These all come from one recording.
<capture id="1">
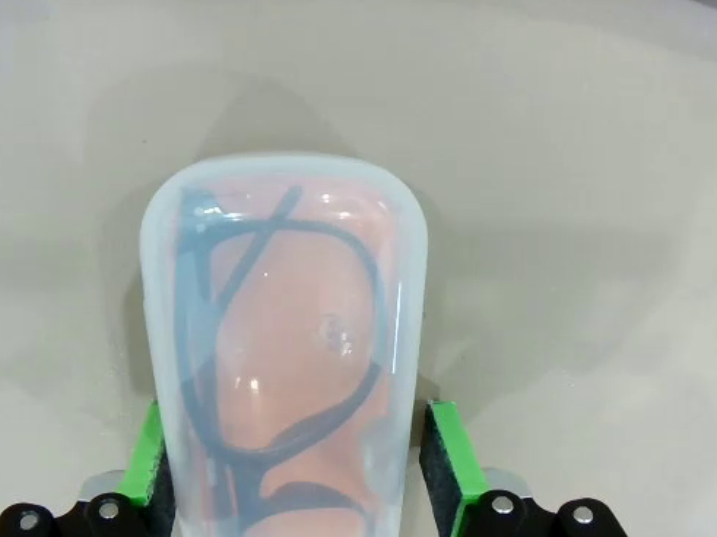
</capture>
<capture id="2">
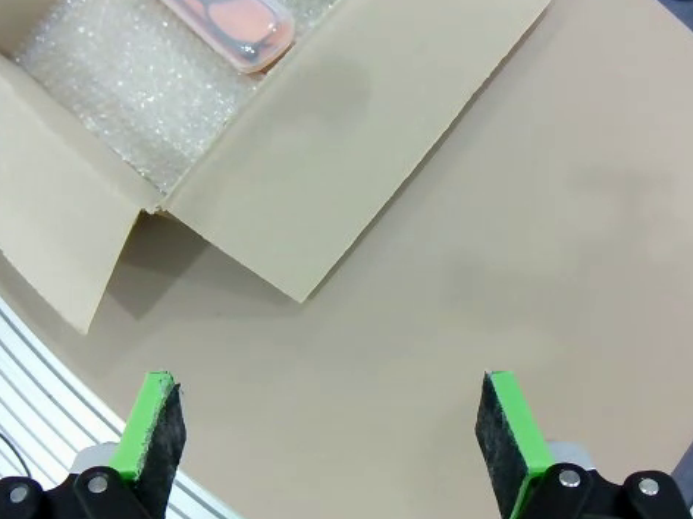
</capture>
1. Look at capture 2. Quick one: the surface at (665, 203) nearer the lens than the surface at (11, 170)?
no
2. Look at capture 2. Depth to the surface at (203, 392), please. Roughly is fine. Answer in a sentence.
By my estimate, the surface at (203, 392) is 0.40 metres from the camera.
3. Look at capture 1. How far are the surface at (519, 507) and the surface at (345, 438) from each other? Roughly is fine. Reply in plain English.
Straight-line distance, the surface at (519, 507) to the surface at (345, 438): 0.05 metres.
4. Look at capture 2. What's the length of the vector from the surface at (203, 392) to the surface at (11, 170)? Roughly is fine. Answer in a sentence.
The vector from the surface at (203, 392) to the surface at (11, 170) has a length of 0.22 metres.
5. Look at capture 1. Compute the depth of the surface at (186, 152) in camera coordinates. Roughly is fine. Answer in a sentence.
By my estimate, the surface at (186, 152) is 0.12 metres from the camera.
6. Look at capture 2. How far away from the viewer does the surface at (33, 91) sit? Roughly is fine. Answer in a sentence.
From the lens, the surface at (33, 91) is about 0.35 metres away.
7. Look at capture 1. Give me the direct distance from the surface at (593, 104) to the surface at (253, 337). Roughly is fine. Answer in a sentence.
A straight line from the surface at (593, 104) to the surface at (253, 337) would be 0.11 metres long.
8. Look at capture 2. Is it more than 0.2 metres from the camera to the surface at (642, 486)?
no
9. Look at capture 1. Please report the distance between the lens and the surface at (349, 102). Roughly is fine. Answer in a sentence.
Measured from the camera, the surface at (349, 102) is 0.12 metres away.
